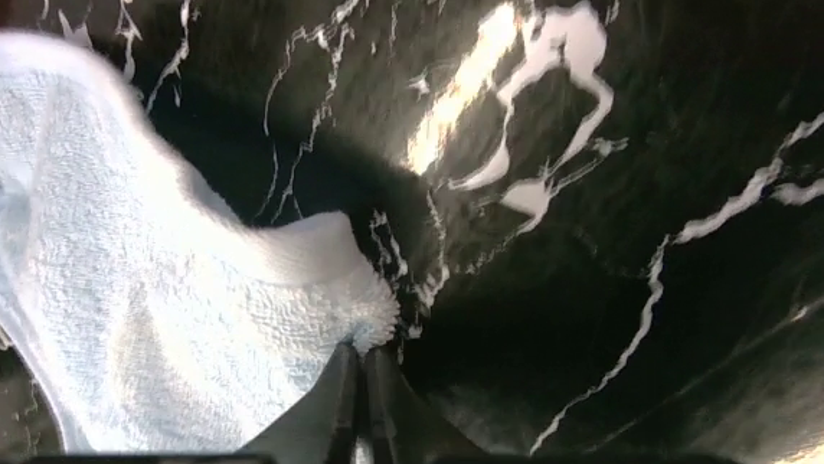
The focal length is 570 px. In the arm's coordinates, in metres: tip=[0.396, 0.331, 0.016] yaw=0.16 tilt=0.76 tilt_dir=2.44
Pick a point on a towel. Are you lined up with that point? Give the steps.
Towel: at (169, 326)
Spot straight below the gripper: (362, 356)
Gap right in the image ≈ -0.068 m
Gap up in the image ≈ -0.003 m
Image right, in the arm's axes = (cos(yaw), sin(yaw)) = (cos(0.16), sin(0.16)) = (0.987, 0.159)
Image up, in the arm's axes = (-sin(yaw), cos(yaw)) = (-0.159, 0.987)
Move = gap right × image right + gap up × image up = -0.068 × (0.987, 0.159) + (-0.003) × (-0.159, 0.987) = (-0.067, -0.014) m
Target = tip + move = (0.396, 0.331) + (-0.067, -0.014) = (0.329, 0.317) m
Distance to move = √((-0.067)² + (-0.014)²) = 0.068 m
Lined up (within 0.02 m)? 0.068 ≥ 0.02, so no
